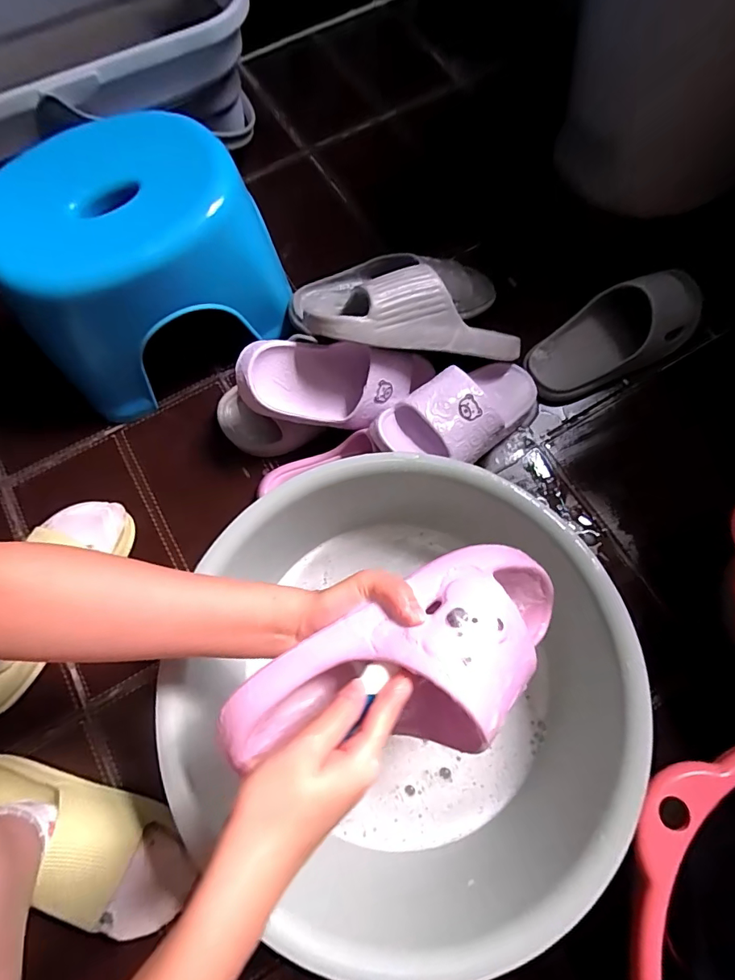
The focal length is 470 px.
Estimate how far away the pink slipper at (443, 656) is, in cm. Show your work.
Edges: (239, 771), (550, 579)
Actual size parallel to the image plane ≈ 24.9 cm
Size in the image = sqrt((550 - 239)^2 + (771 - 579)^2) = 365 px
Depth = focal length * actual size / size in the image = 470 * 24.9 / 365 = 32.1 cm
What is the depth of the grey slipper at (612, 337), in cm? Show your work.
Edges: (528, 373), (700, 288)
Actual size parallel to the image plane ≈ 24.8 cm
Size in the image = sqrt((700 - 528)^2 + (373 - 288)^2) = 192 px
Depth = focal length * actual size / size in the image = 470 * 24.8 / 192 = 60.7 cm
